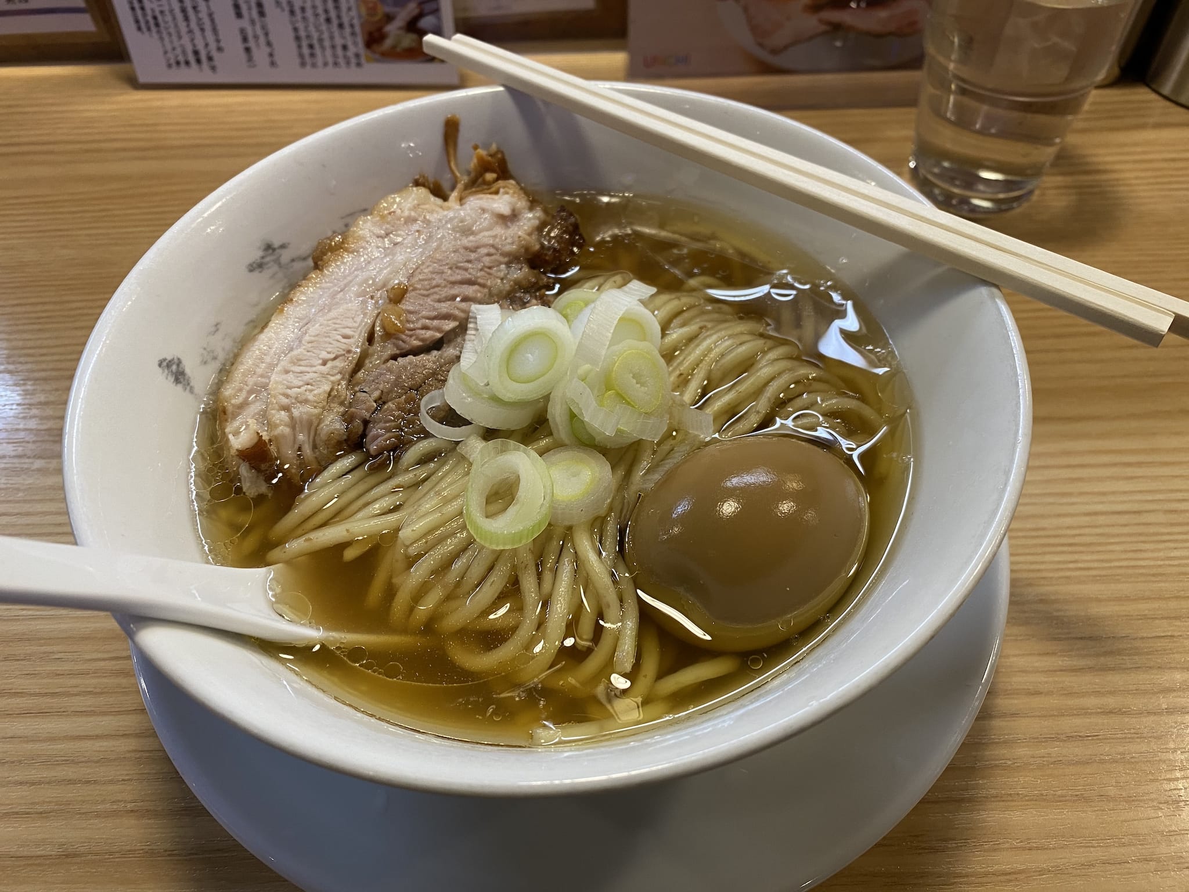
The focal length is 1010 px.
Input: Calculate the distance from the marinated soft-boiled egg near column 748, row 541 to the sliced green onion near column 522, row 503.
Output: 5 cm
Input: How far from the camera would you say the sliced chashu pork near column 346, row 309 is?
Output: 26 cm
Input: What's the range from the camera to the sliced green onion near column 522, row 503?
Output: 21 cm
Input: How far is the marinated soft-boiled egg from me, looking through this camera?
Output: 21 cm
Input: Distance, the wooden chopstick near column 864, row 189 to the surface at column 614, row 236?
Output: 8 cm
Input: Tell me the distance from the camera to the wooden chopstick near column 864, row 189.
Output: 23 cm
Input: Can you tell if the surface at column 233, row 118 is more than 80 cm away from the camera? Reply YES or NO.
Output: NO
Input: Distance, the sliced chashu pork near column 346, row 309 to the surface at column 47, row 506?
Output: 9 cm
